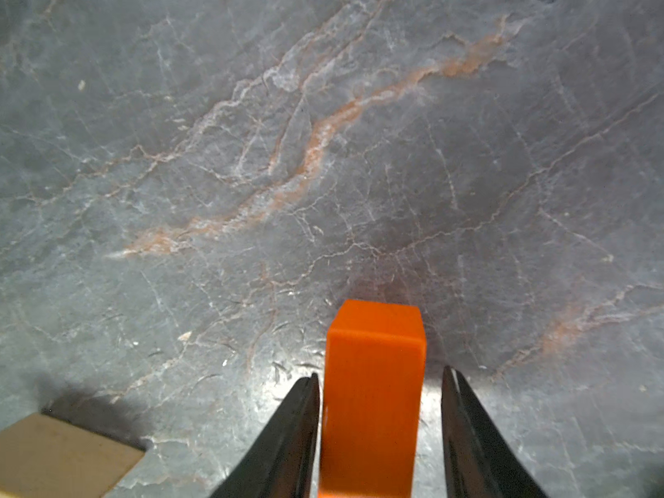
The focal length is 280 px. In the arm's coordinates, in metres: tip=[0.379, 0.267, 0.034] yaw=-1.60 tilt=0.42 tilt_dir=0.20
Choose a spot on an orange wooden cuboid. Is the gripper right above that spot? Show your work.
Orange wooden cuboid: pixel (373, 345)
Where the gripper would land: (386, 403)
Error right in the picture ≈ -0.004 m
Error up in the picture ≈ 0.024 m
Picture right, in the arm's axes = (cos(yaw), sin(yaw)) = (cos(-1.60), sin(-1.60)) = (-0.029, -1.000)
Picture up, in the arm's axes = (-sin(yaw), cos(yaw)) = (1.000, -0.029)
Move = error right × picture right + error up × picture up = -0.004 × (-0.029, -1.000) + 0.024 × (1.000, -0.029) = (0.024, 0.003) m
Target = tip + move = (0.379, 0.267) + (0.024, 0.003) = (0.403, 0.270) m
Distance to move = √(0.024² + 0.003²) = 0.024 m
Lined up (within 0.02 m)? 0.024 ≥ 0.02, so no
